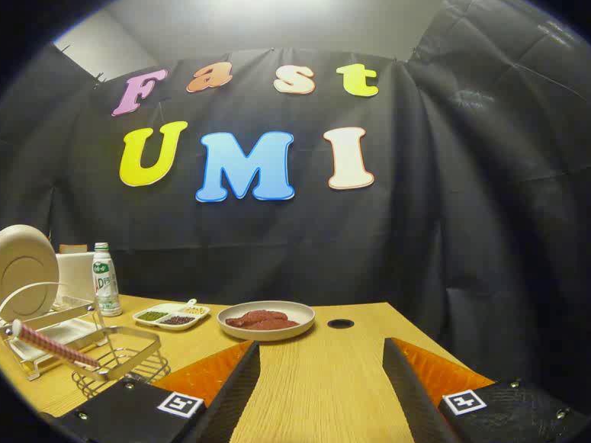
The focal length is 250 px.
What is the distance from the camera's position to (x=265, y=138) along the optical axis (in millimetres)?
901

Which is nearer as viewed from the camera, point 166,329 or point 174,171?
point 166,329

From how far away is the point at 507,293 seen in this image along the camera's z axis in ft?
1.536

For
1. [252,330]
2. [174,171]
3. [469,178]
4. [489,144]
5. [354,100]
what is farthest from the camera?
[354,100]

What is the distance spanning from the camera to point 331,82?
0.969 metres

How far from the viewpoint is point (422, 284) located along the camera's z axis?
74.2cm

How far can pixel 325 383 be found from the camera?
0.236m

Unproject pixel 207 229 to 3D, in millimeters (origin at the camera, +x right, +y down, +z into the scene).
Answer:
(-306, 28, 834)

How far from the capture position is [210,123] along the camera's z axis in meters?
0.904

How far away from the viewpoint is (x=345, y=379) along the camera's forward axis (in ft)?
0.797

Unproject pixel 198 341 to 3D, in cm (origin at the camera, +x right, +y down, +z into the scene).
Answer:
(-18.1, 23.9, 37.4)

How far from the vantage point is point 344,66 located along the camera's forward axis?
39.05 inches

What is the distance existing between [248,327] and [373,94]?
44.33 inches

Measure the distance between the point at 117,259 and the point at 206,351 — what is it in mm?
731

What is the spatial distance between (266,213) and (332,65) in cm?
90.1

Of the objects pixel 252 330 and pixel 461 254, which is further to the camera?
pixel 461 254

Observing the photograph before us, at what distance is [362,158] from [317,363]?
79.7 centimetres
